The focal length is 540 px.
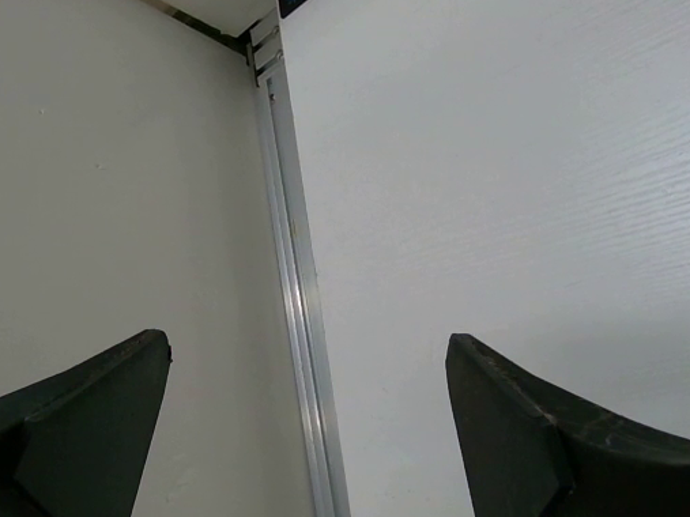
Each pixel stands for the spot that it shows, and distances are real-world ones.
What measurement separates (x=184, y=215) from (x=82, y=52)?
16.2cm

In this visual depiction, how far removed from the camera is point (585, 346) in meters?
0.328

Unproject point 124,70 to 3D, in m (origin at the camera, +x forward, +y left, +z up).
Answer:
(0.486, 0.202, 0.172)

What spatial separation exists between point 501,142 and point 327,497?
339 mm

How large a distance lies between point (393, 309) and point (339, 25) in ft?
0.859

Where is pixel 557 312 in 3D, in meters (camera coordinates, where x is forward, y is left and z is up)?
(0.340, -0.134, -0.034)

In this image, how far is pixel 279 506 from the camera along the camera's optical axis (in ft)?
1.580

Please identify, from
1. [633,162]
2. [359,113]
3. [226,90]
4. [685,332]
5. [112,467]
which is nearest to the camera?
[112,467]

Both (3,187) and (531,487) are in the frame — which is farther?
(3,187)

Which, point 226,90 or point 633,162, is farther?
point 226,90

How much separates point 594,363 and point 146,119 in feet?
1.375

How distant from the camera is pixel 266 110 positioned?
57.4cm

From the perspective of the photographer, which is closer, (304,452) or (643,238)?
(643,238)

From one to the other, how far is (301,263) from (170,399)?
0.175 m

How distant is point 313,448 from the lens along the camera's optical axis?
0.499 metres

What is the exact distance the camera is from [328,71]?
1.612 ft

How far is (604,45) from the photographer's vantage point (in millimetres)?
341

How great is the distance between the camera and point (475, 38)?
399 mm

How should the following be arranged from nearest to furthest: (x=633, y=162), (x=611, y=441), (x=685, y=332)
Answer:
(x=611, y=441)
(x=685, y=332)
(x=633, y=162)

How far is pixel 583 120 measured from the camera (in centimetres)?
34.5

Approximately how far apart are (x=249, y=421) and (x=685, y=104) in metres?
0.406

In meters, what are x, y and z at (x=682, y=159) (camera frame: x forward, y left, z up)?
(0.308, -0.189, 0.055)

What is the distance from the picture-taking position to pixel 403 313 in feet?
1.359
